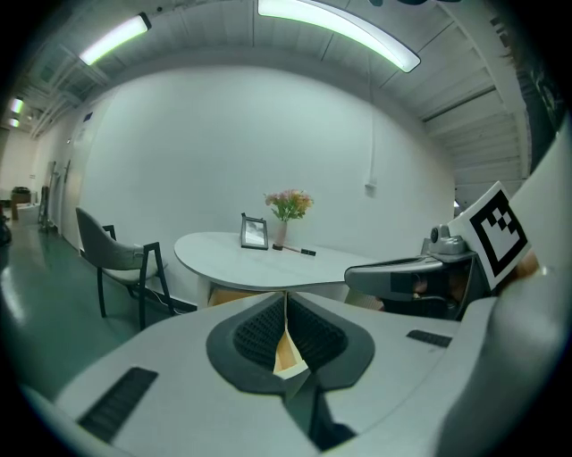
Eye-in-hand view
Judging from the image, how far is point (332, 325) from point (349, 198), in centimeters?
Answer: ~105.6 centimeters.
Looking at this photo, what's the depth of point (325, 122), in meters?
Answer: ~0.885 meters.
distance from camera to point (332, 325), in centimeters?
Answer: ~6.1 centimeters.
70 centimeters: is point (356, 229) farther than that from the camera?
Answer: Yes.
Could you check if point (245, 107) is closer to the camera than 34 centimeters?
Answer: No.
